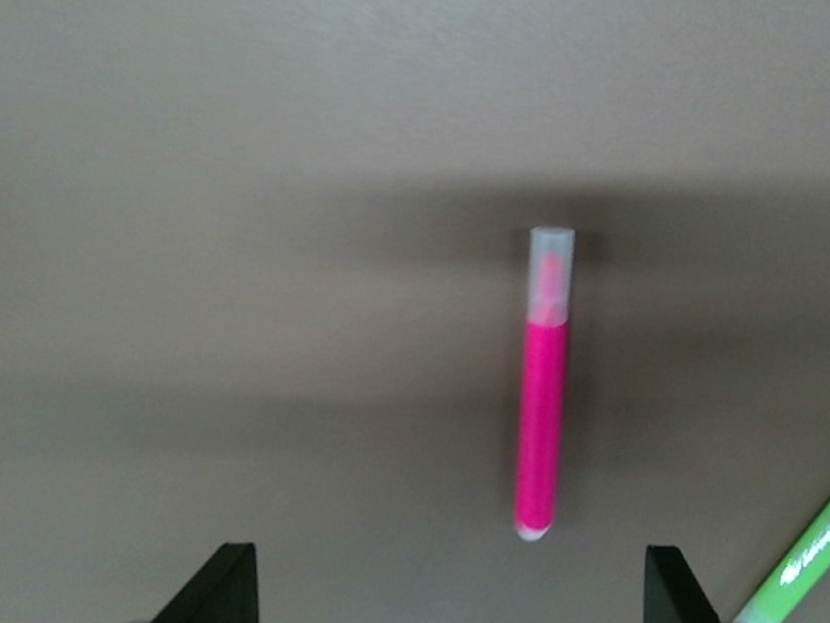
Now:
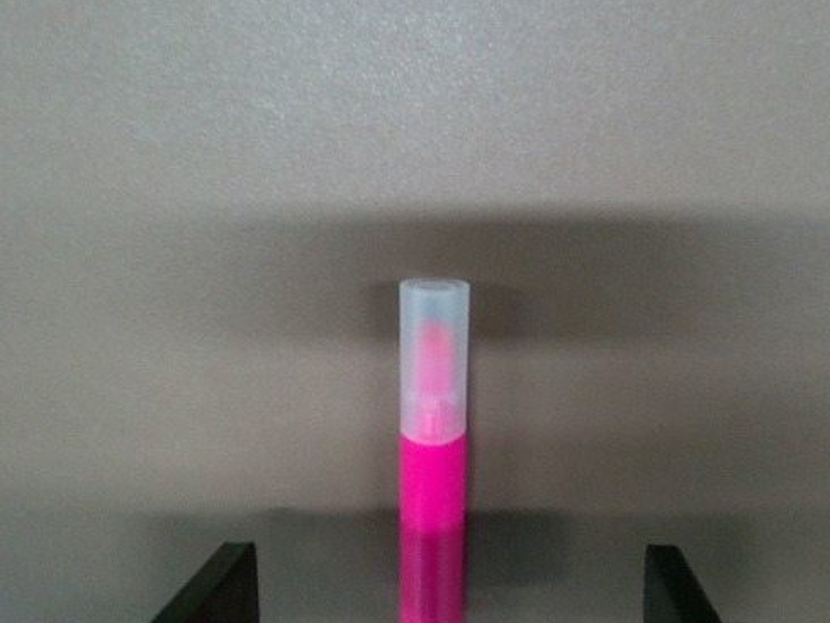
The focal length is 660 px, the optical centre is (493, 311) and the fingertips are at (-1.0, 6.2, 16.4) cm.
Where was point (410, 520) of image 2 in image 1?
[532, 375]
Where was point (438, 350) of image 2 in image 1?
[555, 271]
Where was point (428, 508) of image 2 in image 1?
[544, 367]
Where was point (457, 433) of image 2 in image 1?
[563, 321]
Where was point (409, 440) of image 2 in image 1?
[533, 324]
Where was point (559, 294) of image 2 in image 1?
[627, 237]
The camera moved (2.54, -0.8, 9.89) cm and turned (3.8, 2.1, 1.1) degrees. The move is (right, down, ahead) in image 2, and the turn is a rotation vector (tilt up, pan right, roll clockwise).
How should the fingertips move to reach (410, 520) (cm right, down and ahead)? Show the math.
Match in image 1: (532, 375)
Lens distortion: small
With the camera's turn undone = (532, 375) rotated by (-3.8, -2.1, -1.1) degrees = (510, 419)
Parallax in y = 419 - 520 = -101 px
Pixels from centre = 419 - 311 = 108 px
Depth = (focal length × move down - pixels from centre × move ahead) / parallax = (660 × (-0.8) - 108 × 9.89) / (-101) = (-528 - 1068.12) / (-101) = -1596.12 / (-101) = 15.8 cm
Right of the camera = (x - centre x) × depth / focal length = (410 - 493) × 15.8 / 660 = -2.0 cm
Down from the camera = (y - centre y) × depth / focal length = (520 - 311) × 15.8 / 660 = 5.0 cm
From the fingertips = (right, down, depth) - fingertips = (-2.0, 5.0, 15.8) - (-1.0, 6.2, 16.4) = (-1.0, -1.2, -0.6) cm
Would the fingertips close on that exact spot? maybe
